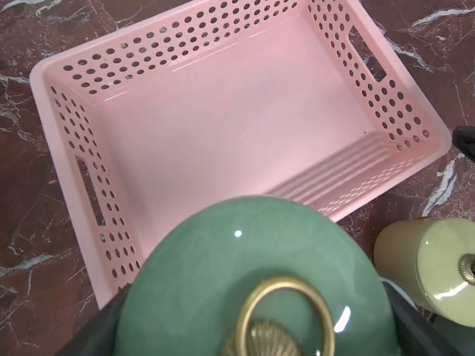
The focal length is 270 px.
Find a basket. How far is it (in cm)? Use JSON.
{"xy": [231, 99], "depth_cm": 34.4}
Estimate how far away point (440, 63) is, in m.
0.379
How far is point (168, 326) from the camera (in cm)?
6.9
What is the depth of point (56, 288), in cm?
27.8
